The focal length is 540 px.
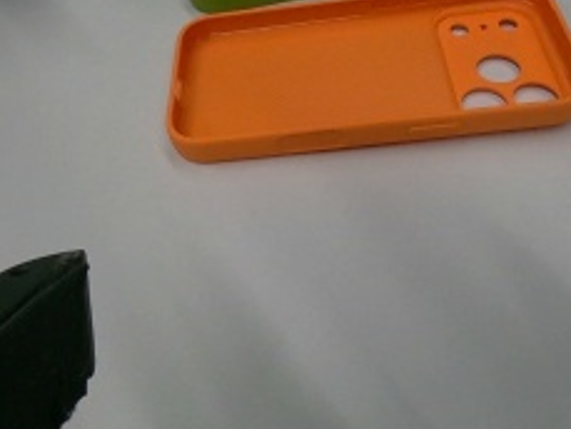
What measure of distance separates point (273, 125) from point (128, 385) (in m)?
0.106

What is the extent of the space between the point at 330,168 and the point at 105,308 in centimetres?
8.9

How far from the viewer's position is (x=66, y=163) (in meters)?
0.212

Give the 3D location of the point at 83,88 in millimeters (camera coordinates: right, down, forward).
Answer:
(-86, -54, 236)

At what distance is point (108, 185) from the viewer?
20.2cm

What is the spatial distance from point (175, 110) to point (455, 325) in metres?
0.129

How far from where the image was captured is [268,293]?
0.170 m

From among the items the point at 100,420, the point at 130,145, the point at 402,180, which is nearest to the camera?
the point at 100,420

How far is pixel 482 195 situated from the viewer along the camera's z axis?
0.595 feet

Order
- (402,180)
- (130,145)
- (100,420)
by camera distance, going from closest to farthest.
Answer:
(100,420)
(402,180)
(130,145)

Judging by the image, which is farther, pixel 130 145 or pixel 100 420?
pixel 130 145

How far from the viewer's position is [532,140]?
19.2 cm

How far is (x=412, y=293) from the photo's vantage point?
0.164 metres

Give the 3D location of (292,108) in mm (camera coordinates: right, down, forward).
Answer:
(3, -41, 212)

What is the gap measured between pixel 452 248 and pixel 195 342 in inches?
3.36

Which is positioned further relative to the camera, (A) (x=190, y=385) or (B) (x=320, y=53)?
(B) (x=320, y=53)

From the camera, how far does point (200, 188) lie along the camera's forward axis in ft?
0.646

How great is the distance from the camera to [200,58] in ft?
0.774

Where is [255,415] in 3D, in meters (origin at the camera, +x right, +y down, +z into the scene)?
(-0.008, 0.055, 0.149)

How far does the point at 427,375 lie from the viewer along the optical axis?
149mm

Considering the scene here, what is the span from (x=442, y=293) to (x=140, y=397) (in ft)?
0.308

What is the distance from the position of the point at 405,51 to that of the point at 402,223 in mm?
84
